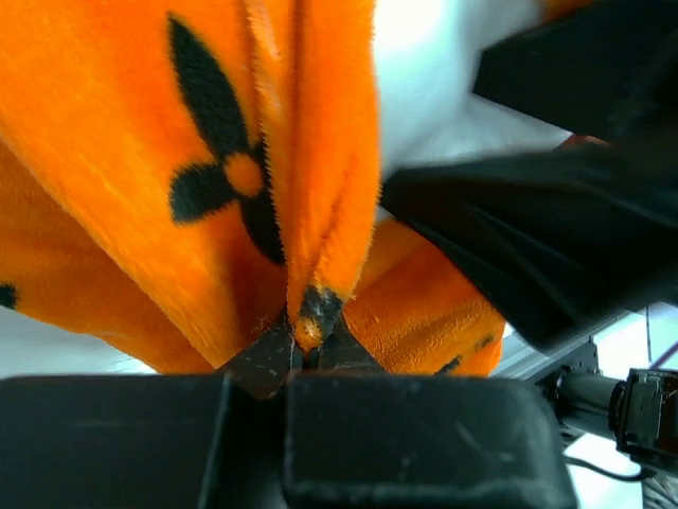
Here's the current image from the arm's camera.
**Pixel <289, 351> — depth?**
Approximately 3.7 inches.

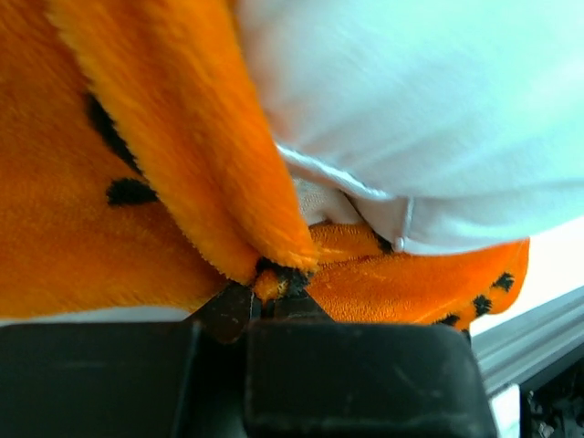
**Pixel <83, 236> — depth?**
Approximately 4.6 inches.

